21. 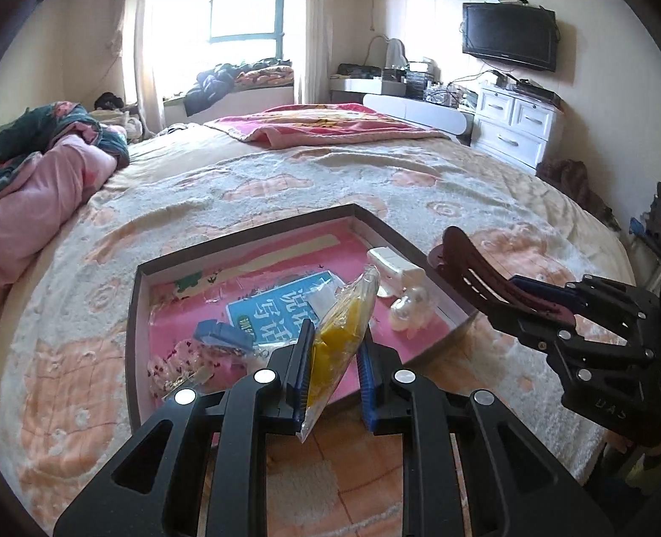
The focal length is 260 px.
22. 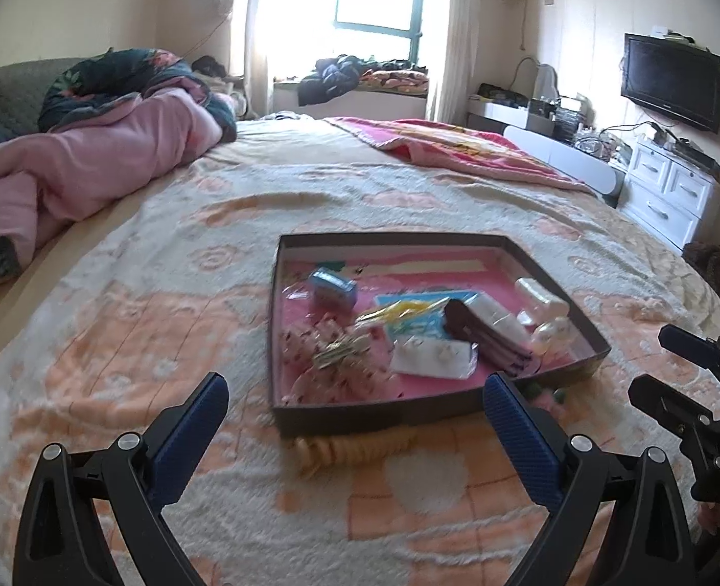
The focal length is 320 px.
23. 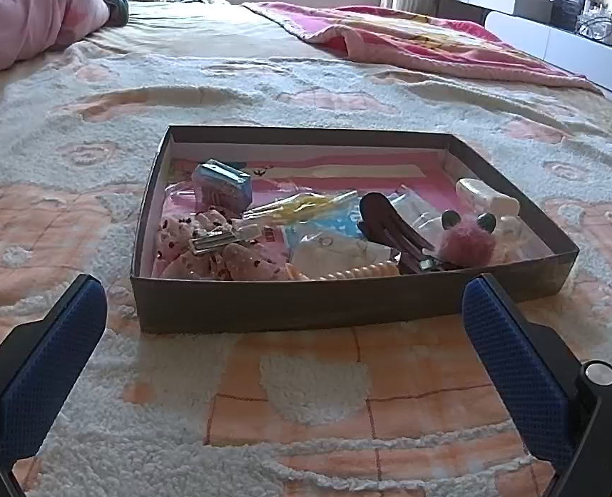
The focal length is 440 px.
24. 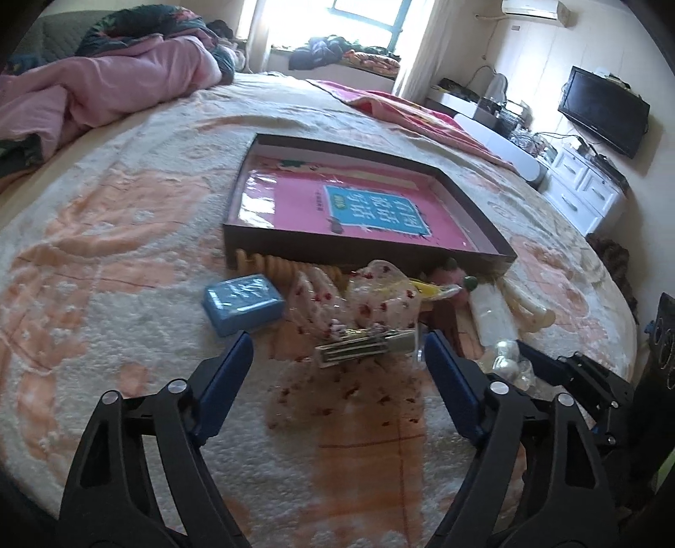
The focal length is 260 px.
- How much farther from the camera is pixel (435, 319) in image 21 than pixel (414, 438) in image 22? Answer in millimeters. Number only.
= 48
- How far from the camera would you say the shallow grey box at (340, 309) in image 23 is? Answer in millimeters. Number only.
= 249
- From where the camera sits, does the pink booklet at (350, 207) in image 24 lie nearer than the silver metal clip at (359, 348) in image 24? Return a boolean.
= False
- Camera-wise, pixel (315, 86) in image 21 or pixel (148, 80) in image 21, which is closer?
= pixel (148, 80) in image 21
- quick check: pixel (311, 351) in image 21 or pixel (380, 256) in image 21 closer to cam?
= pixel (311, 351) in image 21
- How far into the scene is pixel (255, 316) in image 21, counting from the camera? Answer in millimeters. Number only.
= 245
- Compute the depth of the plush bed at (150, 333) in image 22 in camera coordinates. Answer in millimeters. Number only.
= 259
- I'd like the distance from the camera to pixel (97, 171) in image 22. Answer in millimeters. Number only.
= 433
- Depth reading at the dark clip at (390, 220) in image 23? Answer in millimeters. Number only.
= 323
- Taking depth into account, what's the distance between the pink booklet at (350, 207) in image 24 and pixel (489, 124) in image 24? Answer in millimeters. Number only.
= 2485
